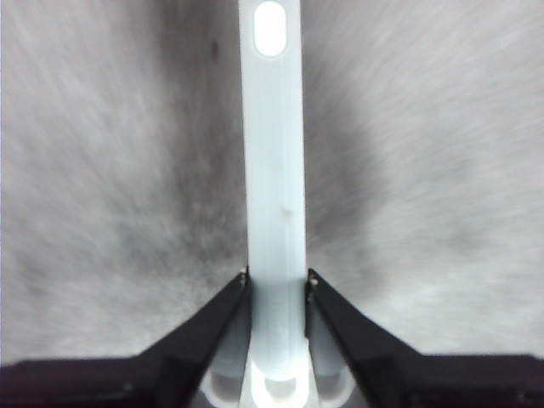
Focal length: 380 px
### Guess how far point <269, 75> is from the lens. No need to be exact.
0.11 metres

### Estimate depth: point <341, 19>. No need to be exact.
0.15 metres

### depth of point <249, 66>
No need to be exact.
0.11 metres

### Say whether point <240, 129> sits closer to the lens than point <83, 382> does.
No

